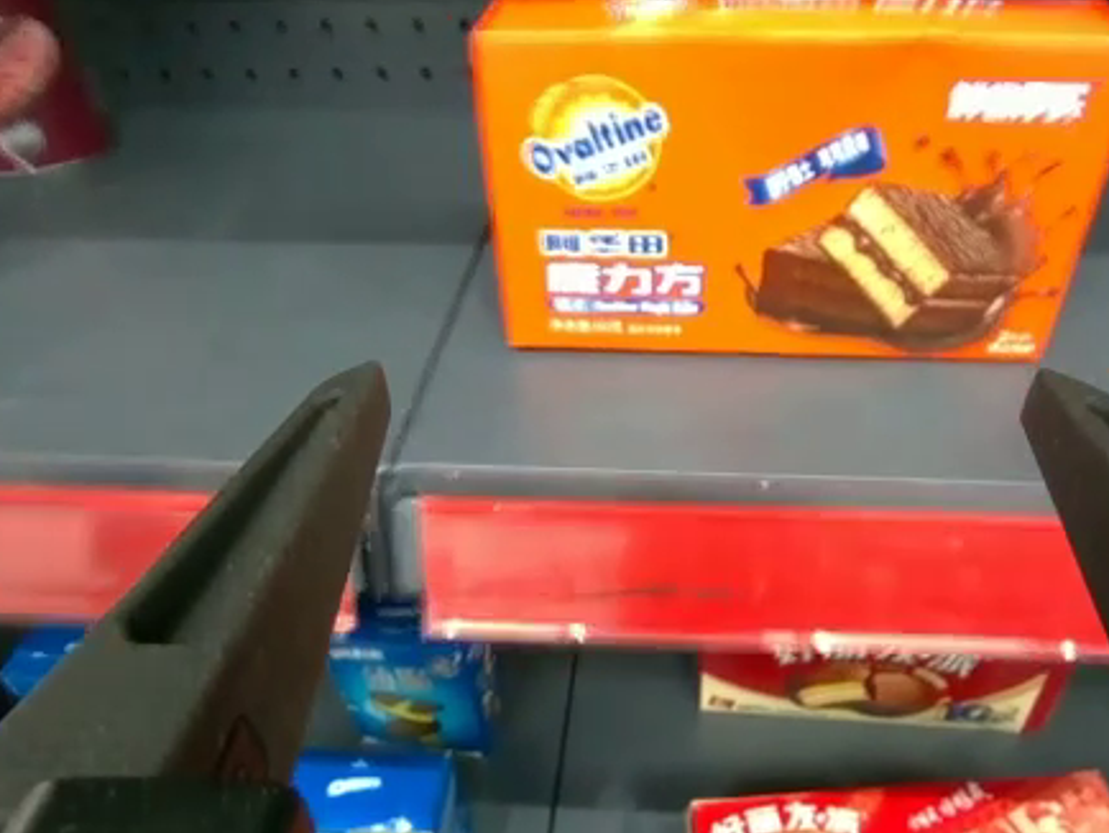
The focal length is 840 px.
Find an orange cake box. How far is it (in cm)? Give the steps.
Pixel: (795, 175)
Opposite edges: (486, 167), (1104, 181)
Span in pixels = √((1104 - 486)² + (181 - 167)²) = 618 px
Actual span ≈ 17.6 cm
Distance = focal length · actual span / span in pixels = 840 · 17.6 / 618 = 23.9 cm
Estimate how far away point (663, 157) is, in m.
0.237
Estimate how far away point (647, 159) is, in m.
0.238
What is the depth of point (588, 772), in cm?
59.7
